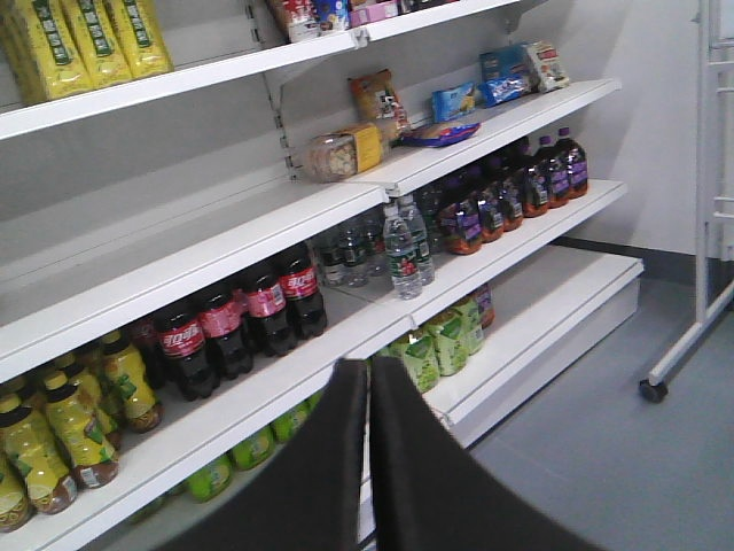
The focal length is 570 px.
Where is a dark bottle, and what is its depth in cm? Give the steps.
Position in the image: (299, 284)
Opposite edges: (284, 295), (318, 287)
Span in pixels = sqrt((318 - 284)^2 + (295 - 287)^2) = 35 px
Real span: about 7.3 cm
Distance = focal length * real span / span in pixels = 570 * 7.3 / 35 = 118.9 cm
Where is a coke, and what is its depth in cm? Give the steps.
Position in the image: (227, 352)
Opposite edges: (204, 335), (240, 327)
Span in pixels = sqrt((240 - 204)^2 + (335 - 327)^2) = 37 px
Real span: about 6.9 cm
Distance = focal length * real span / span in pixels = 570 * 6.9 / 37 = 106.3 cm
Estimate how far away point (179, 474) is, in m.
0.942
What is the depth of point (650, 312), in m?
1.782
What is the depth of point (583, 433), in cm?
137.8
